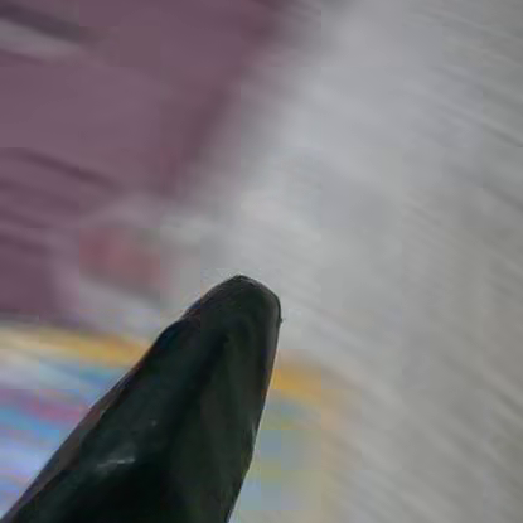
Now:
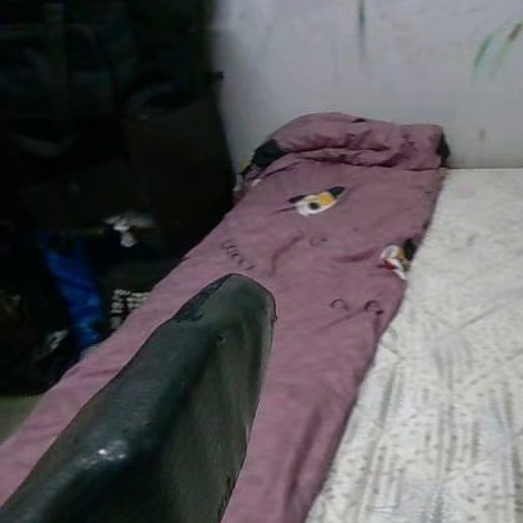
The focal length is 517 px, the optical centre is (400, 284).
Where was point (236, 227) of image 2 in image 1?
out of view
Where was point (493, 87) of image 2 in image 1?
out of view
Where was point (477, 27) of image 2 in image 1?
out of view
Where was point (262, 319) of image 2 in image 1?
on the gripper
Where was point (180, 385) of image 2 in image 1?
on the gripper
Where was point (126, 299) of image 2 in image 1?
out of view
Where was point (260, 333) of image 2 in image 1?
on the gripper
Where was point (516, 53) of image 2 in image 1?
out of view
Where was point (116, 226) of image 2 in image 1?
out of view
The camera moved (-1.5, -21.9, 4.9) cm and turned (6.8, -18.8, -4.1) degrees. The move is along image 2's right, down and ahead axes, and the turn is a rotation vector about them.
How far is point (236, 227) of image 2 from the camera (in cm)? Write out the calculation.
Same point in image 1: out of view, so can't triangulate
Depth by eye: about 103.6 cm
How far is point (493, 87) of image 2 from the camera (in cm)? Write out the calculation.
Same point in image 1: out of view, so can't triangulate
Depth by eye: about 122.1 cm
